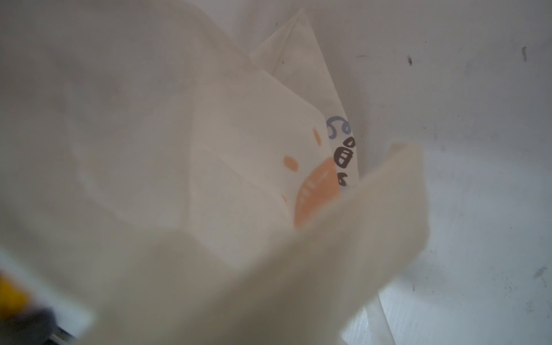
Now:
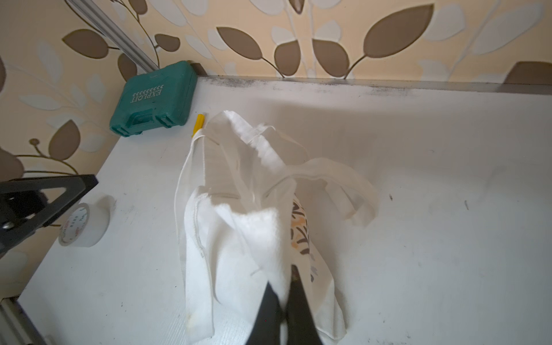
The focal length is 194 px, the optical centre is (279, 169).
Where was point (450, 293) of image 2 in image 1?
[474, 179]
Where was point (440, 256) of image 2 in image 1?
[468, 135]
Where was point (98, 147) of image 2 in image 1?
out of view
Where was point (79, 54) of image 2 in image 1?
out of view
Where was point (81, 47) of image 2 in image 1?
out of view
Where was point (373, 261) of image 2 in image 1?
[377, 154]
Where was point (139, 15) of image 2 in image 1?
out of view
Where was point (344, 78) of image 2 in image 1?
out of view
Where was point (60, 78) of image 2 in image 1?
out of view
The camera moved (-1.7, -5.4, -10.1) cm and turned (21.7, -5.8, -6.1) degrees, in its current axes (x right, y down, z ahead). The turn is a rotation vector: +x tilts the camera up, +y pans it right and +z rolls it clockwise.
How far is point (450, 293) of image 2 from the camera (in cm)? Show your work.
Match in image 1: (474, 179)
Lens distortion: small, but non-square pixels can throw off triangulation
Estimated depth ≈ 25.3 cm
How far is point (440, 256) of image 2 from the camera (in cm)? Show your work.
Match in image 1: (468, 135)
Lens distortion: small
With the camera's turn undone = (468, 135) rotated by (-21.7, 5.8, 6.1) degrees = (516, 234)
Disparity in x = 516 - 440 = 76 px
Pixels from centre = 516 - 279 = 237 px
Depth = (focal length × move right - pixels from centre × move ahead) / disparity = (194 × (-1.7) - 237 × (-10.1)) / 76 = (-329.8 - (-2393.7)) / 76 = 2063.9 / 76 = 27.2 cm
